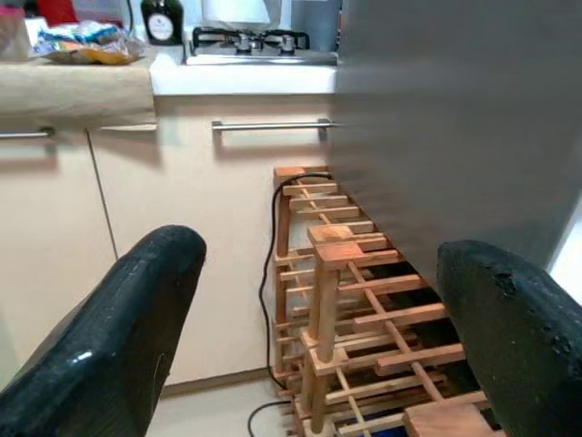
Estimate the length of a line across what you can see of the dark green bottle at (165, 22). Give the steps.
True size ~ 8.8 cm
Edges: (144, 22), (182, 22)
Size in pixels = 182 - 144 = 38 px
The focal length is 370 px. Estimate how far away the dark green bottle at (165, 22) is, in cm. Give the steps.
Depth = focal length * true size / size in pixels = 370 * 8.8 / 38 = 85.7 cm
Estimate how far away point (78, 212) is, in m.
0.62
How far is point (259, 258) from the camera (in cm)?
76.3
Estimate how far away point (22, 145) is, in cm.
54.7
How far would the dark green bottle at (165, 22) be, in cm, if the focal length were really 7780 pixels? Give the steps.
Depth = focal length * true size / size in pixels = 7780 * 8.8 / 38 = 1801.7 cm
